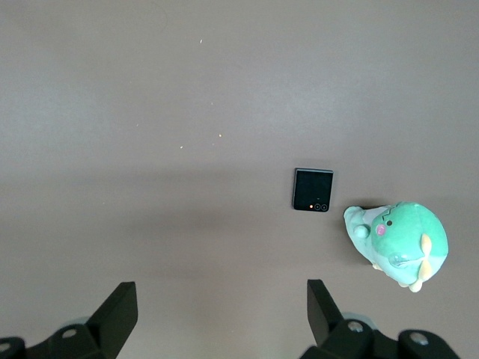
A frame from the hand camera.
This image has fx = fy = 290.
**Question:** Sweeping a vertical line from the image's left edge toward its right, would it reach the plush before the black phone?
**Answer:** No

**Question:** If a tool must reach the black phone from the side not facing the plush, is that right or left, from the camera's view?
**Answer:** Left

